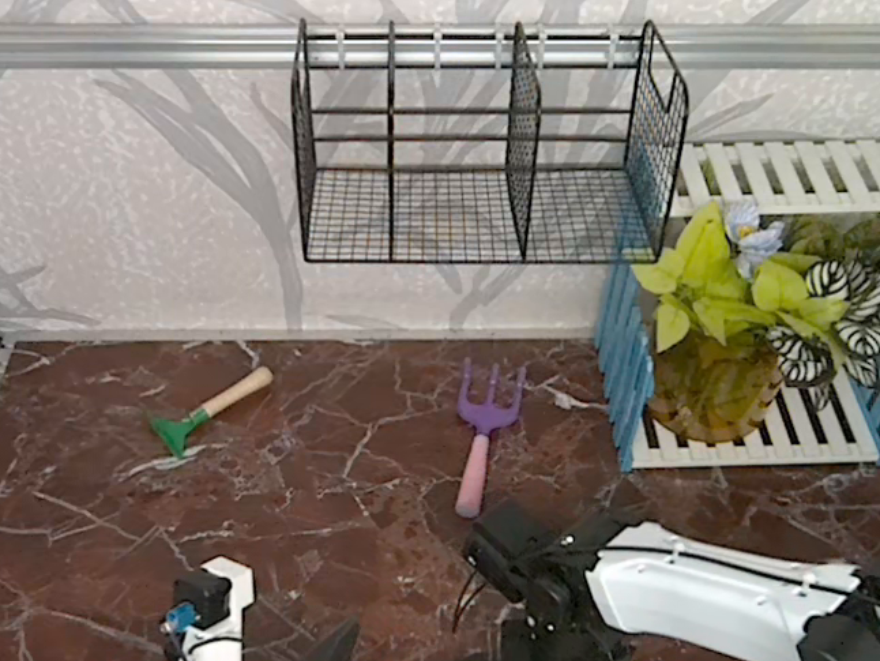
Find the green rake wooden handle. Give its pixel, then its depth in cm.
(180, 431), 114.3 cm
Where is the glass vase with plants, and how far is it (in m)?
(744, 301), 0.939 m
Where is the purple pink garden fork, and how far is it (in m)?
(482, 416), 1.155 m
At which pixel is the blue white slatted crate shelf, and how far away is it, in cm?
(864, 423), 112.4 cm
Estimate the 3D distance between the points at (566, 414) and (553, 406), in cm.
1.7
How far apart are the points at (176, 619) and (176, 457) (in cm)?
48.8
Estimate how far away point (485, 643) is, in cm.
97.1
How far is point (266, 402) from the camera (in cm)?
117.5
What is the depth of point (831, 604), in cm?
54.1
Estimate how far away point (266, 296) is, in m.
1.232
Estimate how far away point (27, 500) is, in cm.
108.1
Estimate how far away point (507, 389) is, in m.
1.180
